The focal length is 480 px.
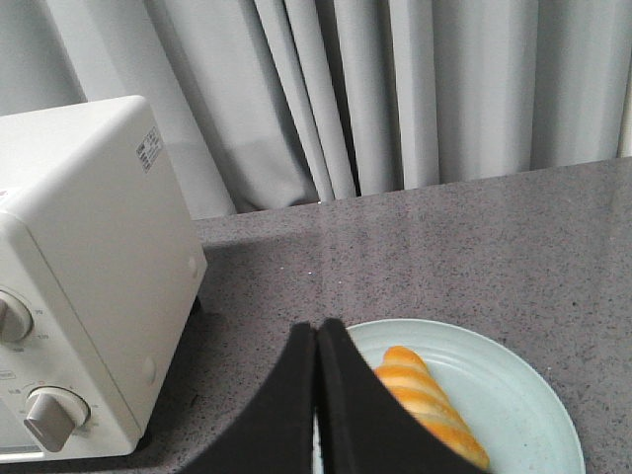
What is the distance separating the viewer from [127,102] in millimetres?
380

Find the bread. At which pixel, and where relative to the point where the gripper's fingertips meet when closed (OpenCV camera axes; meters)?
[430, 400], offset (0.067, 0.074, 0.180)

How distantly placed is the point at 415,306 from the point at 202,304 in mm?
212

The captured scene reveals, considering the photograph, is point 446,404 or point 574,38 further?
point 574,38

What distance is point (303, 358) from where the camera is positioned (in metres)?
0.09

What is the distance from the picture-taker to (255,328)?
0.45m

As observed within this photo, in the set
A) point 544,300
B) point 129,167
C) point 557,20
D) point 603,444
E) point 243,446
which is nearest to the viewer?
point 243,446

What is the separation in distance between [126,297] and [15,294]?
81 millimetres

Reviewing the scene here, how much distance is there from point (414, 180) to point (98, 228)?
1.369 feet

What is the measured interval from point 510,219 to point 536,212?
0.03 metres

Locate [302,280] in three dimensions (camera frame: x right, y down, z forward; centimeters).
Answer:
(-1.8, 5.6, 49.5)

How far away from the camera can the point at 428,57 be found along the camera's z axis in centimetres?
54.6

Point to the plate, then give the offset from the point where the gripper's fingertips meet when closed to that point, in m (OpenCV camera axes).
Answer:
(513, 396), offset (0.130, 0.083, 0.211)

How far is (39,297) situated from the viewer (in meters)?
0.25

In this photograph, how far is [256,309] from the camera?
469mm

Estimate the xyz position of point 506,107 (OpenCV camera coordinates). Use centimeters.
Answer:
(22.0, -14.2, 57.6)

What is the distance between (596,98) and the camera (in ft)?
1.86

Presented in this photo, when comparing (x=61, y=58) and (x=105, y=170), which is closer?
(x=105, y=170)

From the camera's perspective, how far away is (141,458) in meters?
0.35
